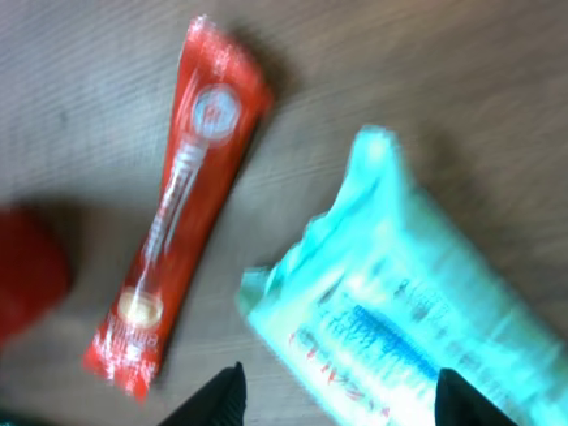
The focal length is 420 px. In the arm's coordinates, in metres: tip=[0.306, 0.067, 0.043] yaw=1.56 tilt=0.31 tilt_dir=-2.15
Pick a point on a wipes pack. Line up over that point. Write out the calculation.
Wipes pack: pixel (383, 306)
Spot straight below the gripper: (362, 338)
Offset right in the picture ≈ 0.006 m
Offset up in the picture ≈ 0.011 m
Picture right, in the arm's axes = (cos(yaw), sin(yaw)) = (cos(1.56), sin(1.56)) = (0.011, 1.000)
Picture up, in the arm's axes = (-sin(yaw), cos(yaw)) = (-1.000, 0.011)
Move = offset right × picture right + offset up × picture up = 0.006 × (0.011, 1.000) + 0.011 × (-1.000, 0.011) = (-0.011, 0.006) m
Goal = tip + move = (0.306, 0.067) + (-0.011, 0.006) = (0.295, 0.073) m
Distance to move = √((-0.011)² + 0.006²) = 0.013 m
Already lined up (within 0.02 m)? 0.013 < 0.02, so yes
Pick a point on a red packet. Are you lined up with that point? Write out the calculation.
Red packet: pixel (223, 97)
Spot straight below the gripper: (362, 338)
Offset right in the picture ≈ -0.051 m
Offset up in the picture ≈ 0.065 m
Picture right, in the arm's axes = (cos(yaw), sin(yaw)) = (cos(1.56), sin(1.56)) = (0.011, 1.000)
Picture up, in the arm's axes = (-sin(yaw), cos(yaw)) = (-1.000, 0.011)
Move = offset right × picture right + offset up × picture up = -0.051 × (0.011, 1.000) + 0.065 × (-1.000, 0.011) = (-0.066, -0.050) m
Goal = tip + move = (0.306, 0.067) + (-0.066, -0.050) = (0.240, 0.017) m
Distance to move = √((-0.066)² + (-0.050)²) = 0.083 m
Lined up (within 0.02 m)? 0.083 ≥ 0.02, so no
